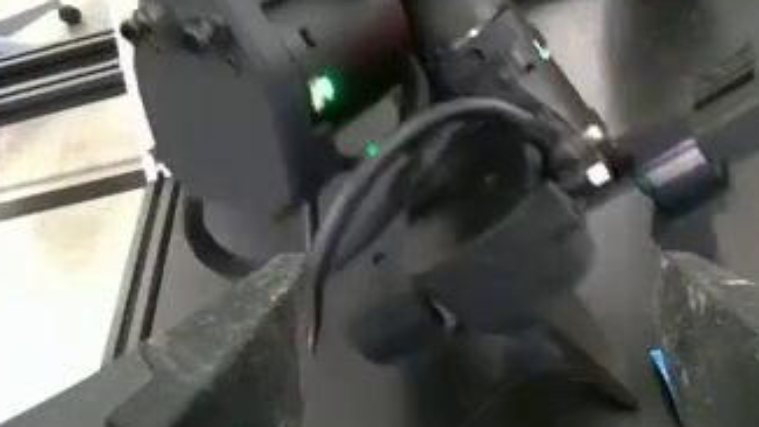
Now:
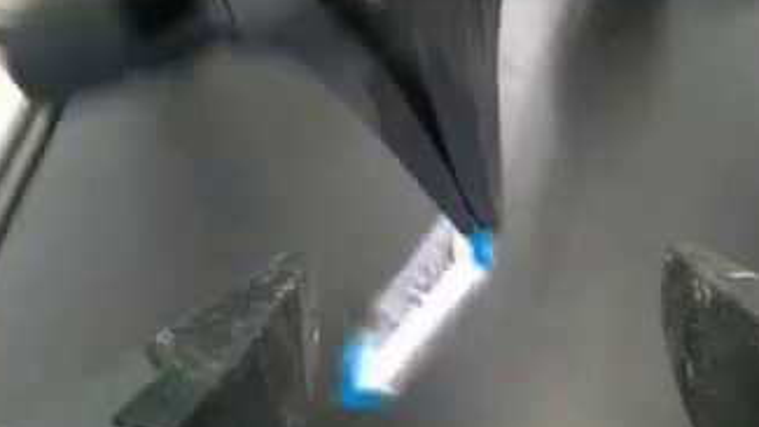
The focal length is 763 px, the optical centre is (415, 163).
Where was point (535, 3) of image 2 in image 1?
[580, 38]
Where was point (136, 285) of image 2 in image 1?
hidden
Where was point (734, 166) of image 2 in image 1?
out of view
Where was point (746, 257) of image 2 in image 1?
out of view
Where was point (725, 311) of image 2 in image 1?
on the gripper
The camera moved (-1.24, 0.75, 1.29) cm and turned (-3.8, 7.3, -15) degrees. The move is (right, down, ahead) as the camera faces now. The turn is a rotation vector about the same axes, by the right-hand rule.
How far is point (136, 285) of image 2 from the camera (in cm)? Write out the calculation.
Same point in image 1: hidden, so can't triangulate
Estimated depth ≈ 32.9 cm
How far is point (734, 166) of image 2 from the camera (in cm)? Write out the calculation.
Same point in image 1: out of view, so can't triangulate
Estimated depth ≈ 38.1 cm
